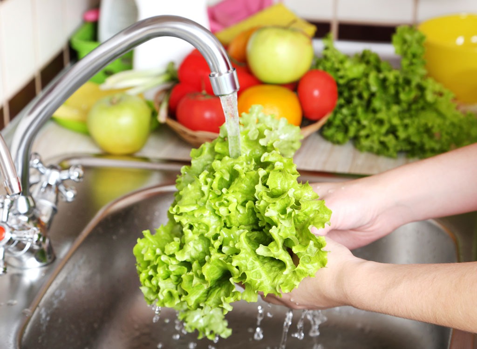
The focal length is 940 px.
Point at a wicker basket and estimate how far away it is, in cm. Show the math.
Position in the image: (213, 136)
Opposite edges: (164, 121), (318, 129)
Size in pixels = √((318 - 164)² + (129 - 121)²) = 154 px
Real size ≈ 19.0 cm
Distance = focal length · real size / size in pixels = 940 · 19.0 / 154 = 116.0 cm
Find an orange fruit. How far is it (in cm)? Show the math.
Position in the image: (272, 102)
Opposite edges: (240, 93), (301, 110)
Size in pixels = √((301 - 240)² + (110 - 93)²) = 63 px
Real size ≈ 7.6 cm
Distance = focal length · real size / size in pixels = 940 · 7.6 / 63 = 113.4 cm
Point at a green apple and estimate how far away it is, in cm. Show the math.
Position in the image: (279, 54)
Opposite edges: (246, 55), (313, 53)
Size in pixels = √((313 - 246)² + (55 - 53)²) = 67 px
Real size ≈ 8.3 cm
Distance = focal length · real size / size in pixels = 940 · 8.3 / 67 = 116.4 cm
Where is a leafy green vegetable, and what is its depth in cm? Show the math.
Position in the image: (235, 228)
Opposite edges: (179, 317), (297, 129)
Size in pixels = √((297 - 179)² + (317 - 129)²) = 222 px
Real size ≈ 20.5 cm
Distance = focal length · real size / size in pixels = 940 · 20.5 / 222 = 86.8 cm
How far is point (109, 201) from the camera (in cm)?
108.0
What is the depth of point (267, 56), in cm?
115.1
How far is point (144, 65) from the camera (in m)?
1.253
